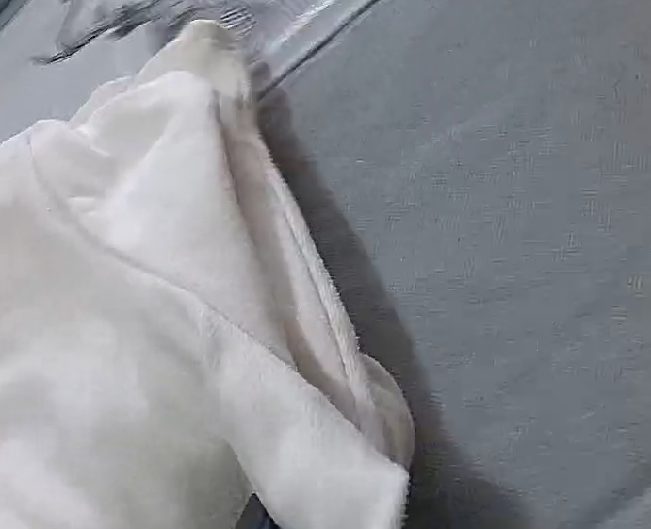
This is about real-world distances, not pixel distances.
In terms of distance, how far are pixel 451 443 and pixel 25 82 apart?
1.337 ft

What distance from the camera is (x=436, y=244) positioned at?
0.227 meters

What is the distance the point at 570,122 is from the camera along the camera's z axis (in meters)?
0.223

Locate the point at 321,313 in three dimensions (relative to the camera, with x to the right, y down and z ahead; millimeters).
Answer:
(-1, 11, 166)

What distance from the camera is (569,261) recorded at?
0.661ft

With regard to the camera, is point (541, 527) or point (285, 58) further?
point (285, 58)

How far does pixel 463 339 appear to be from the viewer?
0.207 m

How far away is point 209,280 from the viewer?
0.165 metres

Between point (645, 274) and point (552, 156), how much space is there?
5.3 cm

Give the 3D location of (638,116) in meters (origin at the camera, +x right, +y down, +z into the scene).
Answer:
(0.101, -0.050, 0.211)

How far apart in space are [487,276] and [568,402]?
1.91 inches

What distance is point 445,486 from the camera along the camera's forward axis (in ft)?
0.621

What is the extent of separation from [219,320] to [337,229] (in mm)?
105

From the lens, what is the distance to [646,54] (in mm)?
219

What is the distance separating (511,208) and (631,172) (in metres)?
0.041

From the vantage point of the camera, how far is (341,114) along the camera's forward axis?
278 millimetres

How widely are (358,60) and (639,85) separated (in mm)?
119

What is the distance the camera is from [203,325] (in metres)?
0.153

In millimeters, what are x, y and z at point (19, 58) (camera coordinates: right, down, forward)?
(-231, -162, 488)
